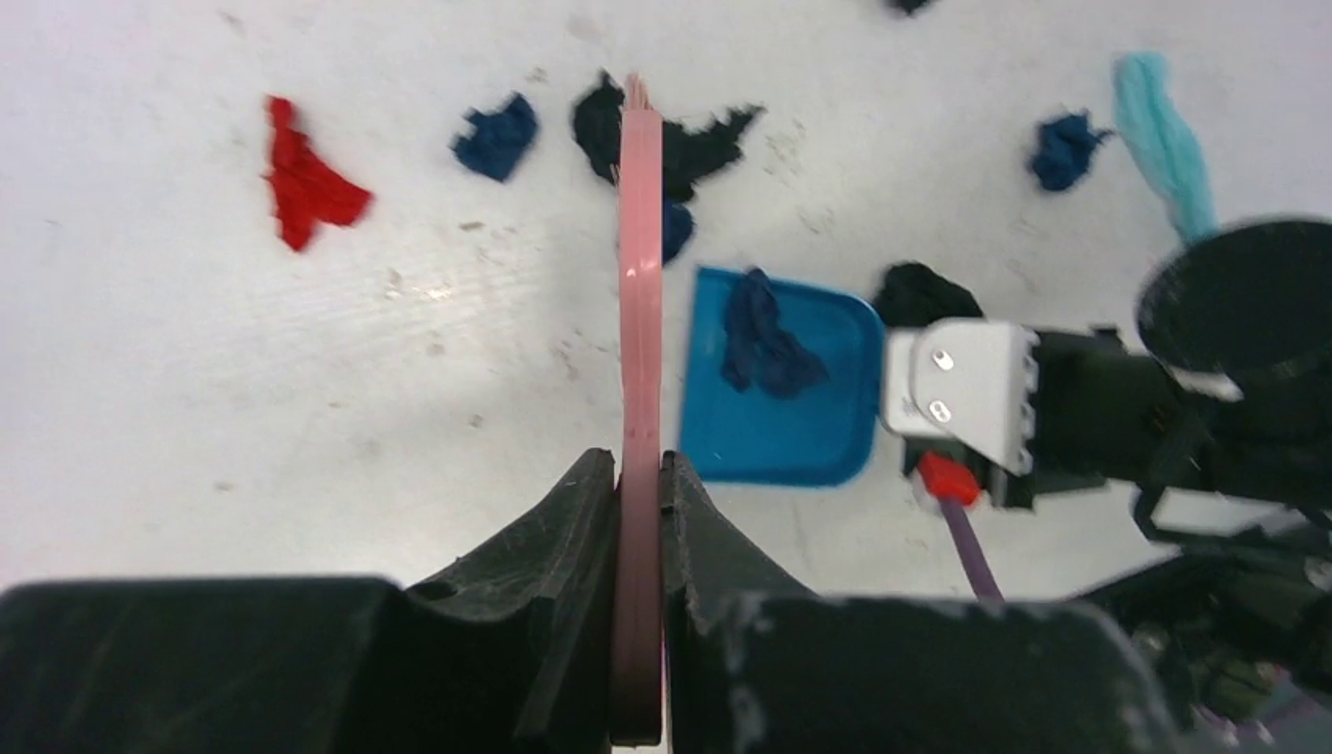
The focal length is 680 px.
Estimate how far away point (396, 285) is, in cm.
37.6
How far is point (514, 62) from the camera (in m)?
0.380
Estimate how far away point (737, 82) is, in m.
0.408
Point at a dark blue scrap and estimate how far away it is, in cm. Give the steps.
Position in the image: (770, 360)
Endpoints: (729, 302), (790, 396)
Apparent span = sqrt((790 - 729)^2 + (396 - 302)^2) = 112 px
Physical span: about 6.8 cm
Distance = focal length * physical span / apparent span = 680 * 6.8 / 112 = 41.3 cm
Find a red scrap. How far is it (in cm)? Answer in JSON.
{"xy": [316, 195], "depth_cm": 35.7}
